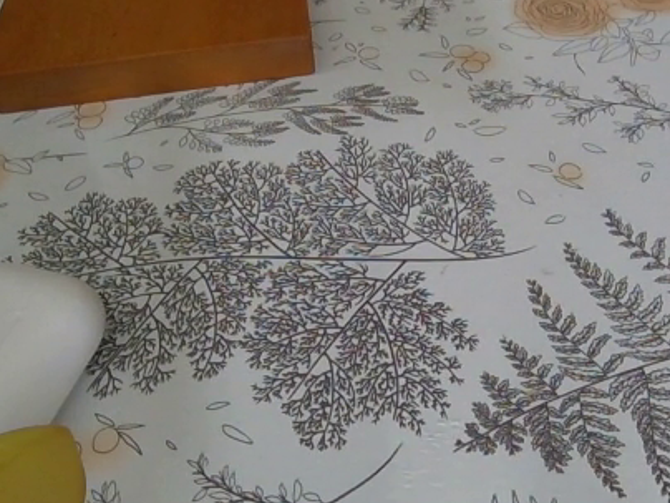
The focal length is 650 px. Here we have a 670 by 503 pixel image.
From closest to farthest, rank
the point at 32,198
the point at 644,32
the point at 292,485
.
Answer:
1. the point at 292,485
2. the point at 32,198
3. the point at 644,32

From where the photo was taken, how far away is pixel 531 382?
0.17m

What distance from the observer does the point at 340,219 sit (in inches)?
8.13

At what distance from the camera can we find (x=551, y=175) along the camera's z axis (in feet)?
0.69

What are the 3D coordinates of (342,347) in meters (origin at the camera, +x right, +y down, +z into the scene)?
(0.002, 0.026, 0.181)

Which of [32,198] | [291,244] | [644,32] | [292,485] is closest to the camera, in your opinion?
[292,485]

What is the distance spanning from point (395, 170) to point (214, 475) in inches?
4.27

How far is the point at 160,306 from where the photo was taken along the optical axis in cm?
19.4

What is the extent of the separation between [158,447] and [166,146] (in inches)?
4.22

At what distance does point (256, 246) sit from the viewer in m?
0.20

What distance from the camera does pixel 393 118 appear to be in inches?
9.09

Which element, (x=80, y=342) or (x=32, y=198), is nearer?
(x=80, y=342)

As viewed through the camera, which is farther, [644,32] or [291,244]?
[644,32]

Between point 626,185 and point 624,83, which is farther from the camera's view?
point 624,83

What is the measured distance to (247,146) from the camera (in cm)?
22.9

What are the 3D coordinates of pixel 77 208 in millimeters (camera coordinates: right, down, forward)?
(-84, -15, 220)

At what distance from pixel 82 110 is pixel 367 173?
0.371 ft

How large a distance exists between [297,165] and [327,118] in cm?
2.4

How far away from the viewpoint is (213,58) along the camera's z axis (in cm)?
23.9

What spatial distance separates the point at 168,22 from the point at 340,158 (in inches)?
3.51

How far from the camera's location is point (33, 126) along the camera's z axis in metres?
0.24

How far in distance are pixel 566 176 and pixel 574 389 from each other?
75 millimetres

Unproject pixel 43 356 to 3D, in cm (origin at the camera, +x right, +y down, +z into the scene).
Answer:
(-7.1, 2.5, 16.7)
